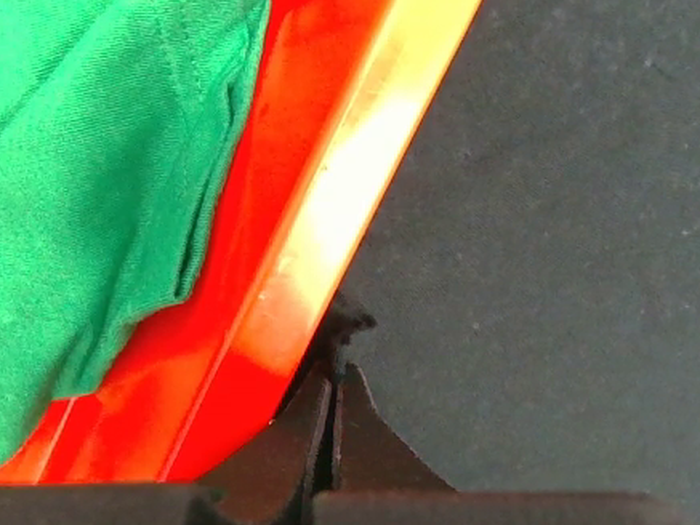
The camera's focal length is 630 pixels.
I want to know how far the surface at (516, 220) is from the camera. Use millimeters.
201 mm, roughly.
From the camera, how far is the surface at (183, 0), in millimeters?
About 141 mm from the camera.
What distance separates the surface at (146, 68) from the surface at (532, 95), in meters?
Close to 0.113 m.
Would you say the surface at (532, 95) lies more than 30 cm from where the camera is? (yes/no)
No
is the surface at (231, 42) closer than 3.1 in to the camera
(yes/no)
No
